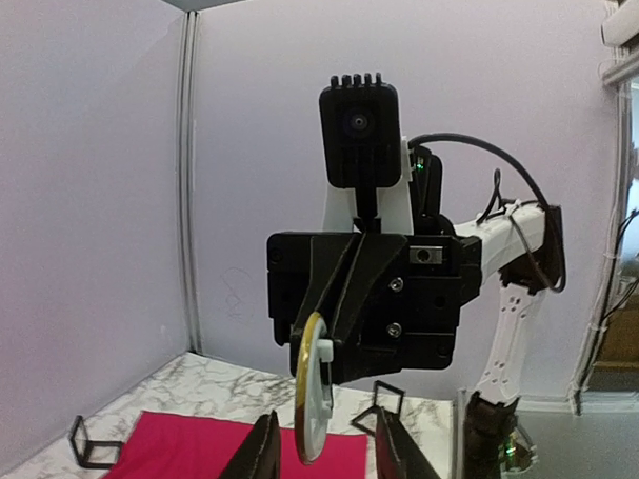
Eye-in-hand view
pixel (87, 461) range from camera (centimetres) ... 46
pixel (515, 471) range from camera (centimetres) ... 47
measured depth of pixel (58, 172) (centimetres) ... 54
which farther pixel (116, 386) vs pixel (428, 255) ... pixel (116, 386)
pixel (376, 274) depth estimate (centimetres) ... 14
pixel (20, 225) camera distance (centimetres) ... 47
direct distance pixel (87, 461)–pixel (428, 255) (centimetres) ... 68
